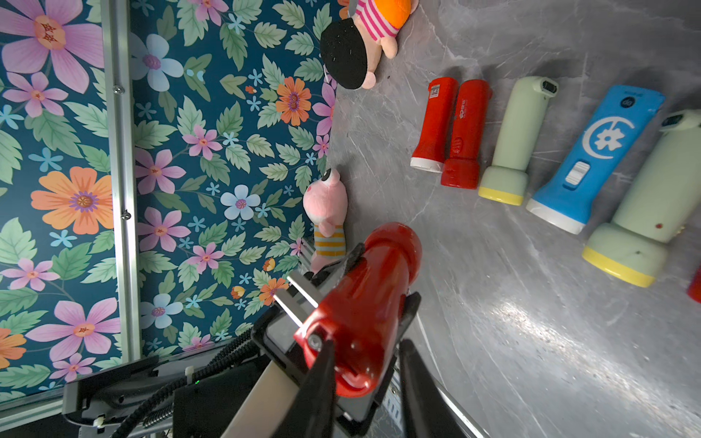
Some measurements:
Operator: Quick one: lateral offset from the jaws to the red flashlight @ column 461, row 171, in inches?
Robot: 4.6 in to the right
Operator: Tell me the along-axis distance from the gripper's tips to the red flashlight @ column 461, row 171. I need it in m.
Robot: ~0.223 m
